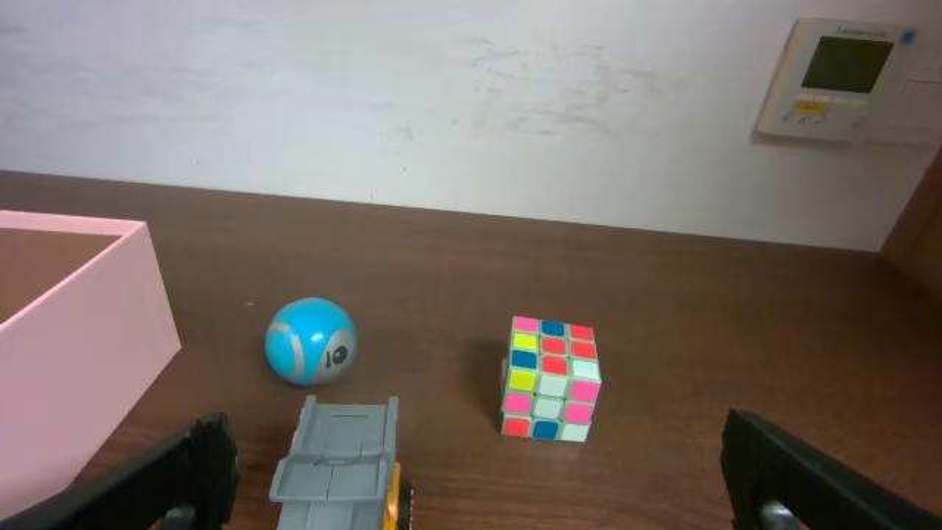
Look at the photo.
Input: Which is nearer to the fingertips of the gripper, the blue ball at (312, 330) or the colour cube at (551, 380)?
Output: The colour cube
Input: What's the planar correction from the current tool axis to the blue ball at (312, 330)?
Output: Left 0.100 m / down 0.096 m
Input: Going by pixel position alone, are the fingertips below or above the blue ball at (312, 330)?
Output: Below
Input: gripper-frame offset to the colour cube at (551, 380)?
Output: Right 0.050 m / down 0.112 m / forward 0.160 m
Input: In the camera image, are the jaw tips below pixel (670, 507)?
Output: No
